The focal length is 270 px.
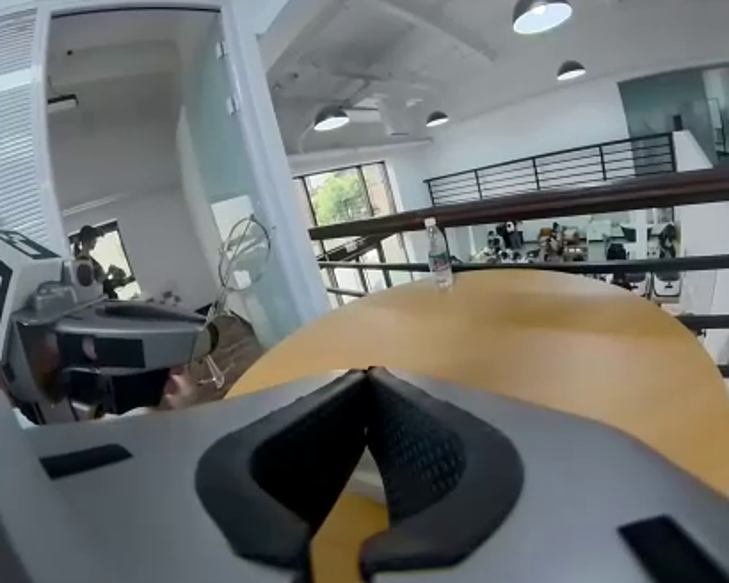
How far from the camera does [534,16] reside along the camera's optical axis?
1.155 meters

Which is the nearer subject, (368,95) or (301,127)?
(368,95)

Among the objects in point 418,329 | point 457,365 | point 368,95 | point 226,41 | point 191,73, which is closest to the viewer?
point 457,365

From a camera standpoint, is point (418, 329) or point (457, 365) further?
point (418, 329)

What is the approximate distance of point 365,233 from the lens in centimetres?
124.1

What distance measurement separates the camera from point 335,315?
0.901 metres

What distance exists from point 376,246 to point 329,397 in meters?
6.215

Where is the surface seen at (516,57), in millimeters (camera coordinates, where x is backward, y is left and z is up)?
(-3800, -3259, 4768)

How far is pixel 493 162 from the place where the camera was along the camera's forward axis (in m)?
5.541

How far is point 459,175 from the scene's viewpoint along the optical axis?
622.2cm

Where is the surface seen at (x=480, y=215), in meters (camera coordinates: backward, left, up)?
(-0.795, -0.377, 0.234)

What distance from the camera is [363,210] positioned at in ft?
20.230

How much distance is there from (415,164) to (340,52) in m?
3.912

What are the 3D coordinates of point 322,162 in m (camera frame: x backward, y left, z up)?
(-4.693, 0.824, 2.436)

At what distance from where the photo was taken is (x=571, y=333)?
1.528ft

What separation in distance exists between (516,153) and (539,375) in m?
6.509

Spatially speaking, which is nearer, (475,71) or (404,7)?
(404,7)

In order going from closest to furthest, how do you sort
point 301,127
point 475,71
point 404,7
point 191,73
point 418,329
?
point 418,329, point 191,73, point 404,7, point 301,127, point 475,71

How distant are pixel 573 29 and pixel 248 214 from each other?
6.532 metres

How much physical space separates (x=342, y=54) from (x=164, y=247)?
13.201 ft

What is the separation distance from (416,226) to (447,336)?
0.524 metres

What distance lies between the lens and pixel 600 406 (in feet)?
1.030

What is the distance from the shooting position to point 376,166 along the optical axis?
242.25 inches
